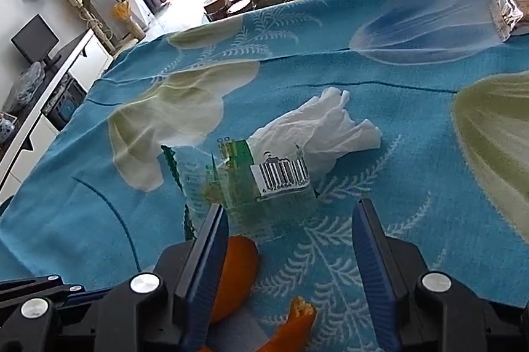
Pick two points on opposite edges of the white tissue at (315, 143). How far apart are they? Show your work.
True size ≈ 3.6 cm
Opposite edges: (295, 109), (331, 169)
Apparent size = √((331 - 295)² + (169 - 109)²) = 70 px
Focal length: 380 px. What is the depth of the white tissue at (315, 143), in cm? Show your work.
Distance = focal length · true size / apparent size = 380 · 3.6 / 70 = 19.5 cm
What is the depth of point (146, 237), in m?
0.216
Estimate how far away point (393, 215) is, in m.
0.160
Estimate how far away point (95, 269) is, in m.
0.210
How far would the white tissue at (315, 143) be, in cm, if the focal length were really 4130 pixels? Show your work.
Distance = focal length · true size / apparent size = 4130 · 3.6 / 70 = 212.4 cm
